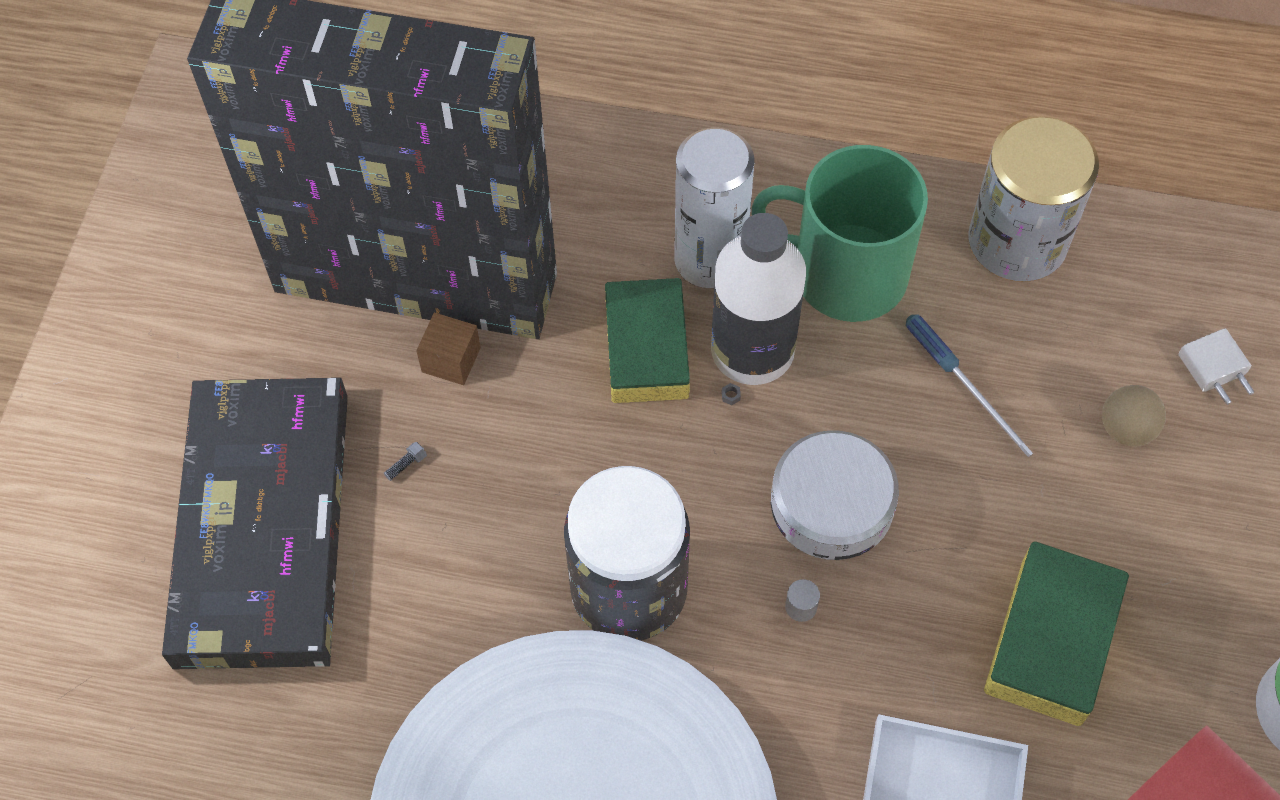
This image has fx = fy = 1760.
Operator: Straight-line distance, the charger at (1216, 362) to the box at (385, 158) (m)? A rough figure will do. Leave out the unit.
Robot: 0.6
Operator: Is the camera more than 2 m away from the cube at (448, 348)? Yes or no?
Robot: No.
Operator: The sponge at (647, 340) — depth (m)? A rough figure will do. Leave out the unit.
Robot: 1.2
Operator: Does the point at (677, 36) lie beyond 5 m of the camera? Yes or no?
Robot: No.
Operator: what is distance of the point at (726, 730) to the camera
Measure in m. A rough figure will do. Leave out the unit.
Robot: 1.1
